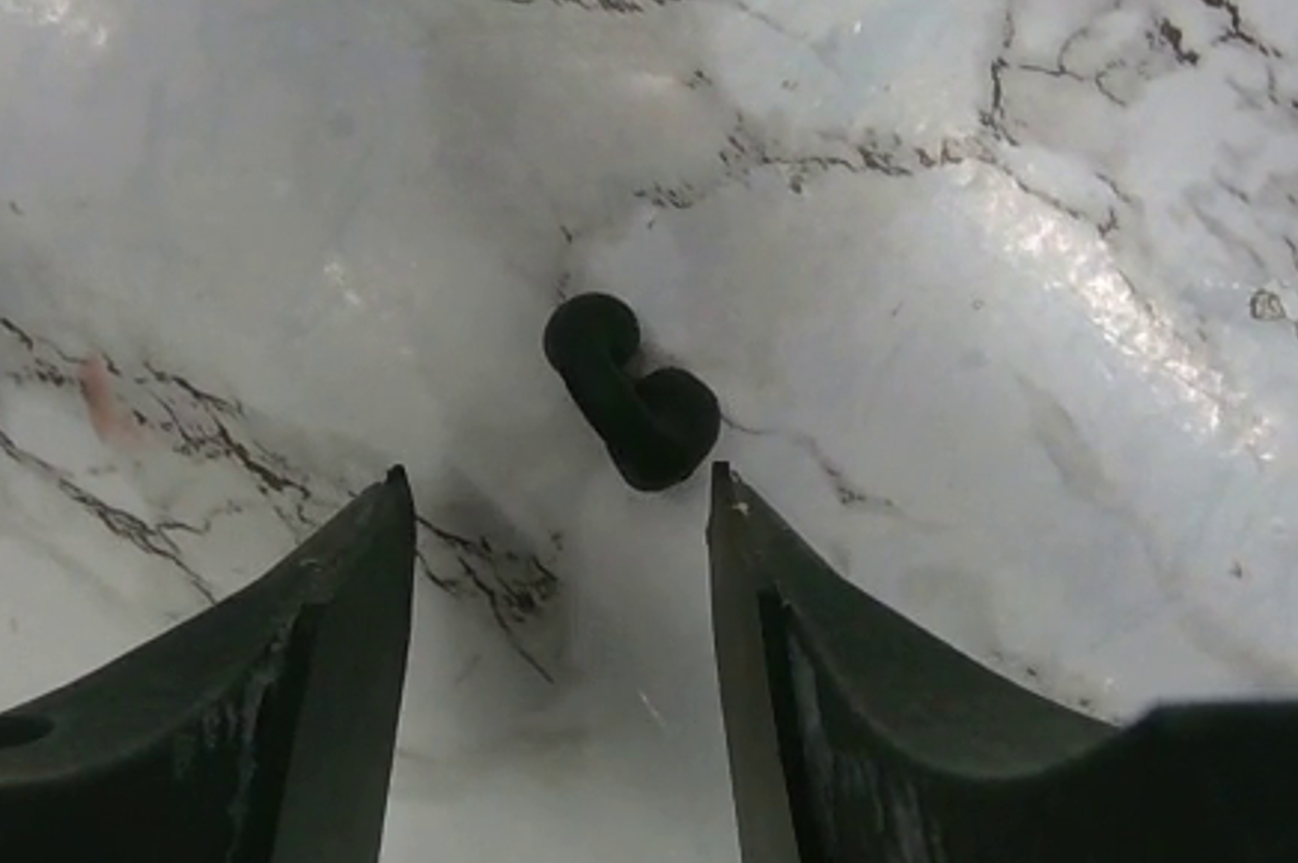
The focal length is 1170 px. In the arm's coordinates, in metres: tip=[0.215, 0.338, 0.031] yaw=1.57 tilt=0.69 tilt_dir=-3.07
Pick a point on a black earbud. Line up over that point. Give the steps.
Black earbud: at (662, 421)
Going straight down, the gripper lands at: (570, 477)
Gap right in the image ≈ 0.013 m
Gap up in the image ≈ 0.009 m
Image right, in the arm's axes = (cos(yaw), sin(yaw)) = (cos(1.57), sin(1.57)) = (0.001, 1.000)
Image up, in the arm's axes = (-sin(yaw), cos(yaw)) = (-1.000, 0.001)
Move = gap right * image right + gap up * image up = 0.013 * (0.001, 1.000) + 0.009 * (-1.000, 0.001) = (-0.009, 0.013) m
New position = tip + move = (0.215, 0.338) + (-0.009, 0.013) = (0.206, 0.351) m
Length of the move = sqrt((-0.009)^2 + 0.013^2) = 0.016 m
Already lined up (within 0.02 m)? 0.016 < 0.02, so yes
